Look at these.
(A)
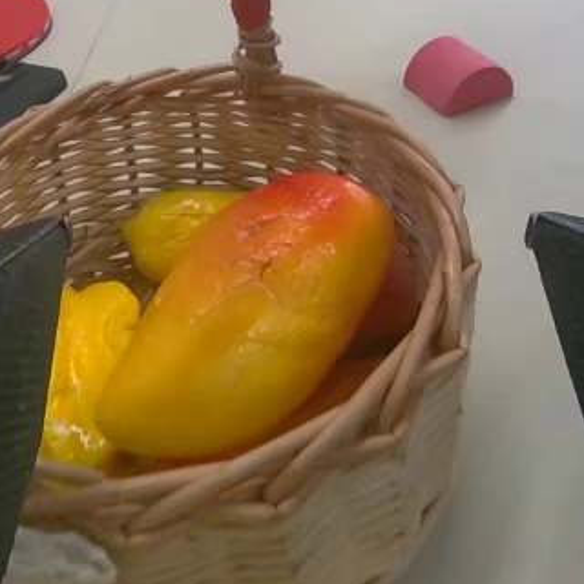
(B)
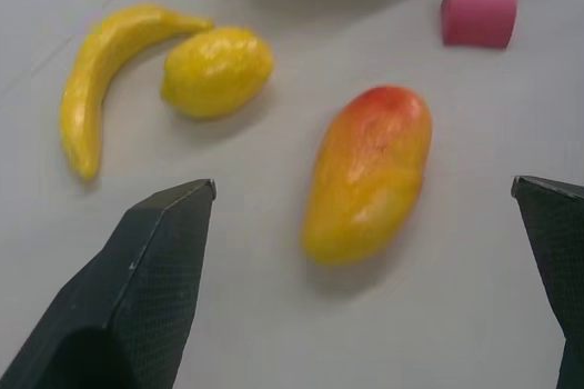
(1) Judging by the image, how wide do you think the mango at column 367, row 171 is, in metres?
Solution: I'd estimate 0.057 m.
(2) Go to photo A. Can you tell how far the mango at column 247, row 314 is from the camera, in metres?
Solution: Approximately 0.219 m.
